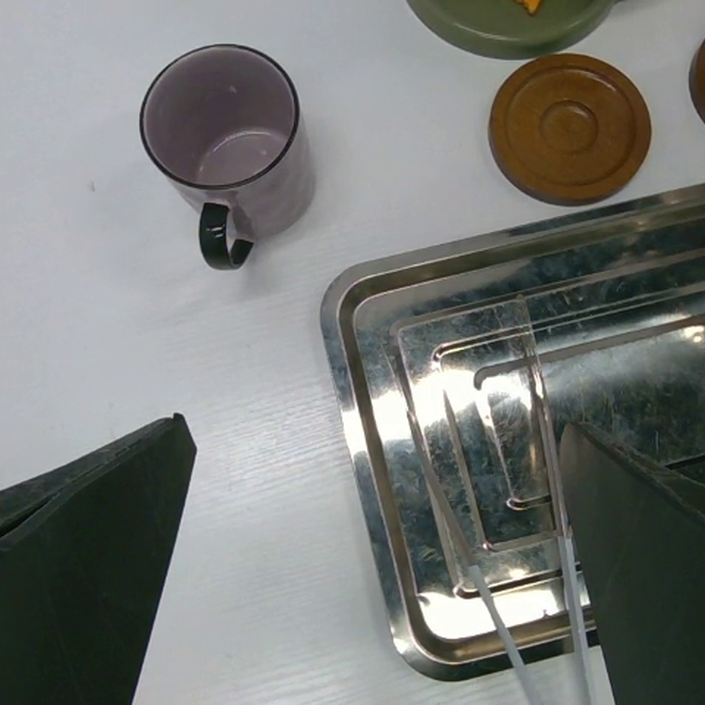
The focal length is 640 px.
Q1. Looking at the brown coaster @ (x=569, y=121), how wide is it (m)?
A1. ~0.108 meters.

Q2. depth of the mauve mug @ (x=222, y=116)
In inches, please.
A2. ~15.8 inches.

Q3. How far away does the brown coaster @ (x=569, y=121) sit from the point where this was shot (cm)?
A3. ~43.3 centimeters.

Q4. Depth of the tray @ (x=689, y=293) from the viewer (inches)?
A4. ~16.3 inches.

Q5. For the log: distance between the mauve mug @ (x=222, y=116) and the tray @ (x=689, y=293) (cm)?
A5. ~32.1 centimeters.

